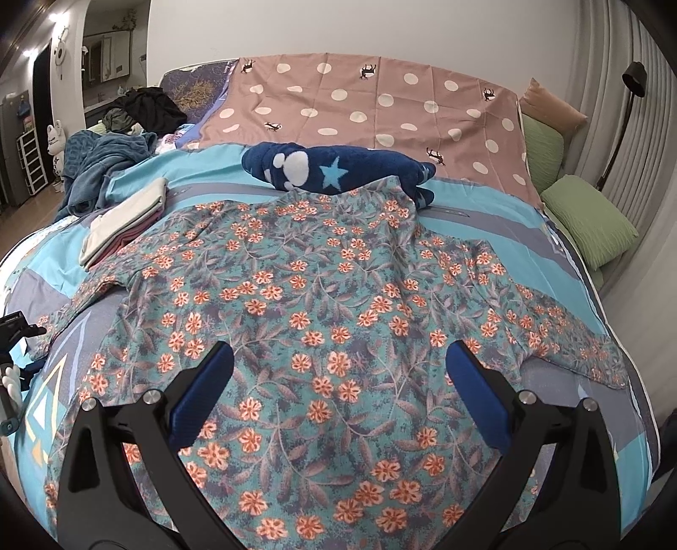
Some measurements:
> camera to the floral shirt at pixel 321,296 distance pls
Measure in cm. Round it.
Roughly 25 cm.
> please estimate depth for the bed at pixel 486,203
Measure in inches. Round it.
Roughly 25 in.
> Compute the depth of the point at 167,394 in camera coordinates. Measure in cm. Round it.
Roughly 7 cm.
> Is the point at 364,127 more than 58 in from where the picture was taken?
No.
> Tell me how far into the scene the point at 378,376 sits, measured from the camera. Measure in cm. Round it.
Roughly 20 cm.
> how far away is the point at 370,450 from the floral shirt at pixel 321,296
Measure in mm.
Roughly 151 mm.
